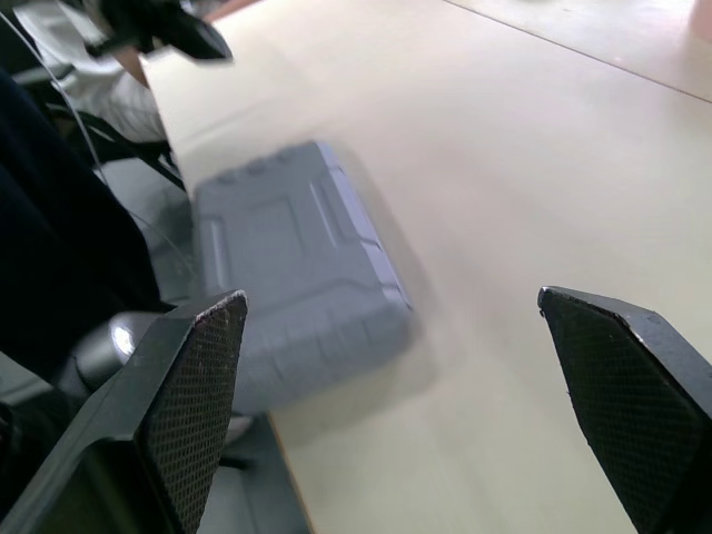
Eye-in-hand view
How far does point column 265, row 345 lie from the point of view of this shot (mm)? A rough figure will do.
Looks like 230 millimetres.
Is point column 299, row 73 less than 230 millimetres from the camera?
no
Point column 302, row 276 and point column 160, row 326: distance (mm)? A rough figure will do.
That's roughly 181 millimetres.
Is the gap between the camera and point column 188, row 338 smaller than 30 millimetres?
no
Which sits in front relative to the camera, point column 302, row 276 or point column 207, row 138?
It looks like point column 302, row 276 is nearer.
